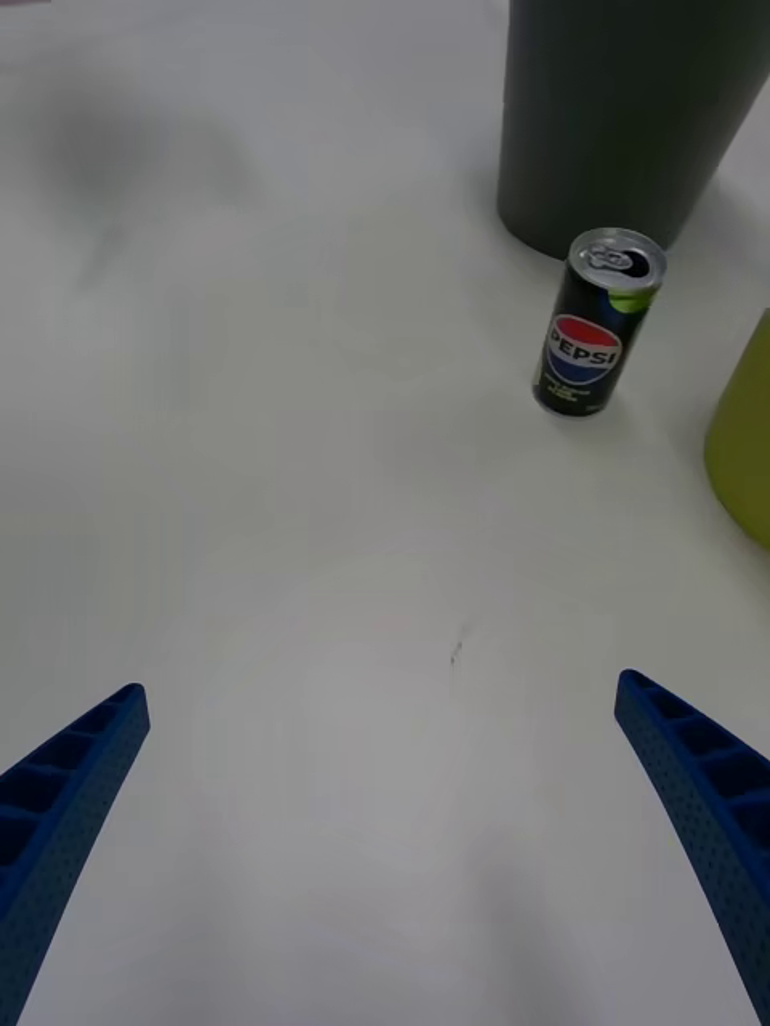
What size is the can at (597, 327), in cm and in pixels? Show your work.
True size ≈ 11.1 cm
Opposite edges: (573, 416), (626, 229)
Size in the image = √((626 − 573)² + (416 − 229)²) = 194 px
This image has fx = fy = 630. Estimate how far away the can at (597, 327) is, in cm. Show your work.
Distance from the camera = focal length × true size ÷ size in the image = 630 × 11.1 ÷ 194 = 36.0 cm
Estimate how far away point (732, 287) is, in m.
0.481
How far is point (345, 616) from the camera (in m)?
0.326
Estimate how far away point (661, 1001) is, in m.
0.247
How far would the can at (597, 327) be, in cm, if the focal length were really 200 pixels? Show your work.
Distance from the camera = focal length × true size ÷ size in the image = 200 × 11.1 ÷ 194 = 11.4 cm
